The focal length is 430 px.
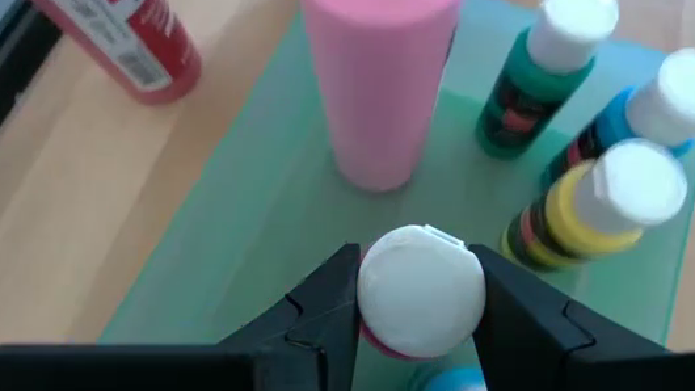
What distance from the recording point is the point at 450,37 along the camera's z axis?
0.129m

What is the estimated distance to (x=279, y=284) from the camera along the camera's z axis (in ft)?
0.730

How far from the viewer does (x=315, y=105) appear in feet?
0.835

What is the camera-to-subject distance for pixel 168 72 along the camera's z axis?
0.240m

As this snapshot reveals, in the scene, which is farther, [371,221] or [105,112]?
[105,112]

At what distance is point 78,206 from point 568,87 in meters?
0.256

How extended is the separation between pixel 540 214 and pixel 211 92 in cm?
19.9

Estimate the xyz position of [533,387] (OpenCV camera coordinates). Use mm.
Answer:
(30, 31, 66)

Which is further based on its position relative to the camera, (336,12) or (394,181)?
(394,181)

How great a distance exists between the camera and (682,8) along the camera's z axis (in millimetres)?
263

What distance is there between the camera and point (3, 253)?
0.775 ft

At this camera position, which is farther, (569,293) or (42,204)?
(42,204)

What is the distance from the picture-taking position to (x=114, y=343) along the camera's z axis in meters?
0.218

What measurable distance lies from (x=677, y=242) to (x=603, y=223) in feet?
0.412

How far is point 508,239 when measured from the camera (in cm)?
21.2

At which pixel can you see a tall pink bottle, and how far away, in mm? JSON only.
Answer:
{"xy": [382, 67], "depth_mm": 124}

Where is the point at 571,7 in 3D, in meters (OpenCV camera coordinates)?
(0.081, -0.068, 0.147)

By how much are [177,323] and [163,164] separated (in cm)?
8.9

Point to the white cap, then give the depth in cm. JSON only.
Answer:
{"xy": [422, 286], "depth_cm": 8.5}
